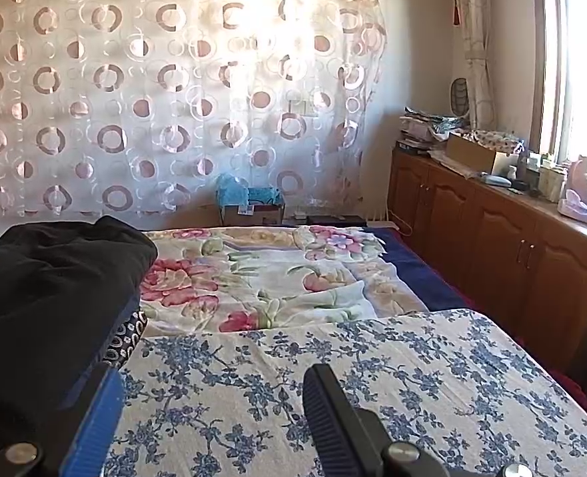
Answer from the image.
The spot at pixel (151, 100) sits 73.8 in from the camera.
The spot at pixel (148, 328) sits 35.5 in from the camera.
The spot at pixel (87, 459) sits 2.8 in from the camera.
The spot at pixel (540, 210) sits 55.0 in from the camera.
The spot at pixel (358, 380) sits 16.5 in from the camera.
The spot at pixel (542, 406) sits 15.6 in from the camera.
